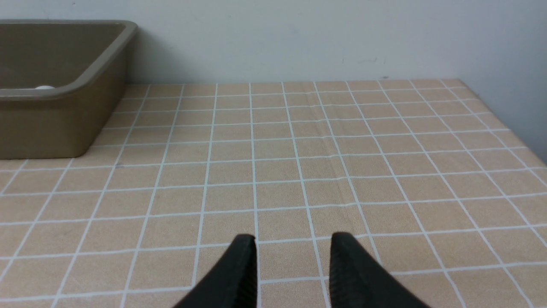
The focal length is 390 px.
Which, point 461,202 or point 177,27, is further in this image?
point 177,27

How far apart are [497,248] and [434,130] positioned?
0.614 feet

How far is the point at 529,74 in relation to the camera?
59.9cm

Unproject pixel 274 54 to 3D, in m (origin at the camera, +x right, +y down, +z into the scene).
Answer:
(-0.010, -0.153, 0.560)

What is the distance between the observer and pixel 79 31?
51.2 cm

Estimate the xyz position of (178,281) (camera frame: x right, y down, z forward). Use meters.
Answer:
(-0.077, 0.090, 0.290)

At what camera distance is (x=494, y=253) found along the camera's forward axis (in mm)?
316

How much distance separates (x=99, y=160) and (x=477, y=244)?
373 millimetres

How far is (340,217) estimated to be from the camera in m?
0.347

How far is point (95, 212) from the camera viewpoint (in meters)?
0.348

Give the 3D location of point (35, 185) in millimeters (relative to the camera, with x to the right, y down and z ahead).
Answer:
(-240, 24, 379)

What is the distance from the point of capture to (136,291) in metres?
0.282

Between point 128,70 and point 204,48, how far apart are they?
11.6cm

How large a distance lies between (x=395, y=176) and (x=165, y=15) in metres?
0.366

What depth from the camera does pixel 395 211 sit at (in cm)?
35.4

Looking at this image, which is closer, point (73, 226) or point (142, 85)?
point (73, 226)

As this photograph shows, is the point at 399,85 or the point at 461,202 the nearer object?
the point at 461,202

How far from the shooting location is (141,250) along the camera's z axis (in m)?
0.314

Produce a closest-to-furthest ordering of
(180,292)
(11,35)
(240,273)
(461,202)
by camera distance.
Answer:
(240,273)
(180,292)
(461,202)
(11,35)

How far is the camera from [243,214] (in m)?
0.348

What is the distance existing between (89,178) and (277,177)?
187 millimetres

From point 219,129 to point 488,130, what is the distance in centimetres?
32.6

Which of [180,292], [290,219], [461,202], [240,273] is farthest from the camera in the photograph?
[461,202]
